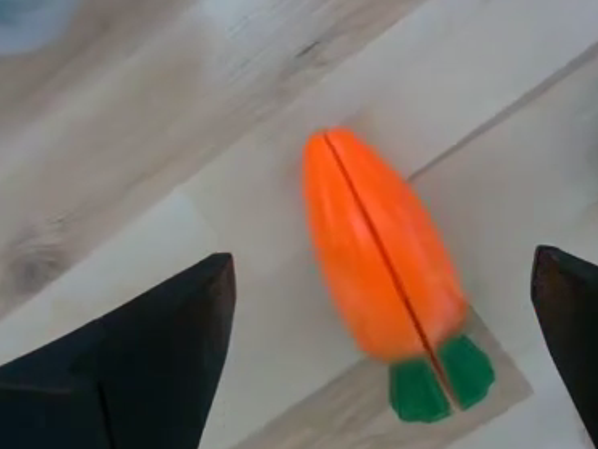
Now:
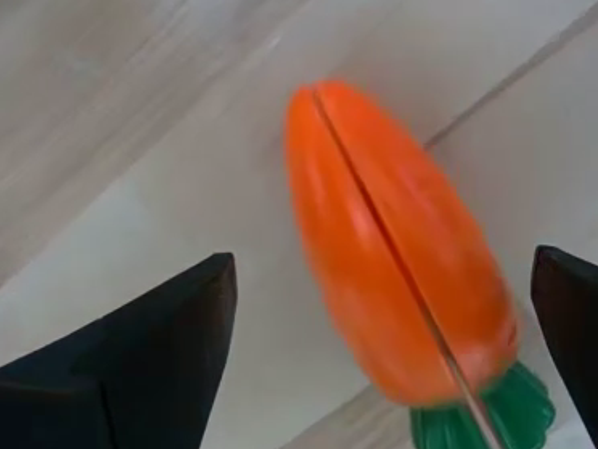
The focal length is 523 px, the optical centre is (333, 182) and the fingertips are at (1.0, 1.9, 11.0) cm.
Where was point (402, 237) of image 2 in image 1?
[389, 244]
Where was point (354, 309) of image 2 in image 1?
[350, 294]
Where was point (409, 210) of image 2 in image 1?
[395, 225]
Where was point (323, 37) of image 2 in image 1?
[339, 98]
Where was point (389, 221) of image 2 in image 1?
[381, 232]
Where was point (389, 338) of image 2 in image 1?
[376, 312]
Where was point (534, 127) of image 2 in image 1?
[485, 175]
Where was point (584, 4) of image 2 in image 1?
[522, 89]
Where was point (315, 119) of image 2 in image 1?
[327, 155]
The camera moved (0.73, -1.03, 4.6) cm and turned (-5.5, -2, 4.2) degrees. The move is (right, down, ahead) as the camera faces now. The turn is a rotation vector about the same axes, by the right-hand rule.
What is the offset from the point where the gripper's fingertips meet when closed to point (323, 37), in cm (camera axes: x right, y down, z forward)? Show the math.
Same point in image 1: (339, 98)
Lens distortion: small
With the camera's turn undone = (339, 98) rotated by (5.5, 2, -4.2) degrees = (349, 45)
Disparity in x = 349 - 323 = 26 px
Pixels from centre = 349 - 333 = 16 px
Depth = (focal length * move right - pixels from centre * move ahead) / disparity = (523 * 0.73 - 16 * 4.6) / 26 = (381.79 - 73.6) / 26 = 308.19 / 26 = 11.9 cm
Right of the camera = (x - centre x) * depth / focal length = (323 - 333) * 11.9 / 523 = -0.2 cm
Down from the camera = (y - centre y) * depth / focal length = (37 - 182) * 11.9 / 523 = -3.3 cm
From the fingertips = (right, down, depth) - fingertips = (-0.2, -3.3, 11.9) - (1.0, 1.9, 11.0) = (-1.2, -5.2, 0.9) cm
Between the fingers? no
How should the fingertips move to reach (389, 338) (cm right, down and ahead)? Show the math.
Same point in image 1: (376, 312)
Lens distortion: small
With the camera's turn undone = (376, 312) rotated by (5.5, 2, -4.2) degrees = (401, 256)
Disparity in y = 256 - 338 = -82 px
Pixels from centre = 256 - 182 = 74 px
Depth = (focal length * move down - pixels from centre * move ahead) / disparity = (523 * (-1.03) - 74 * 4.6) / (-82) = (-538.69 - 340.4) / (-82) = -879.09 / (-82) = 10.7 cm
Right of the camera = (x - centre x) * depth / focal length = (389 - 333) * 10.7 / 523 = 1.1 cm
Down from the camera = (y - centre y) * depth / focal length = (338 - 182) * 10.7 / 523 = 3.2 cm
From the fingertips = (right, down, depth) - fingertips = (1.1, 3.2, 10.7) - (1.0, 1.9, 11.0) = (0.1, 1.3, -0.3) cm
Between the fingers? maybe
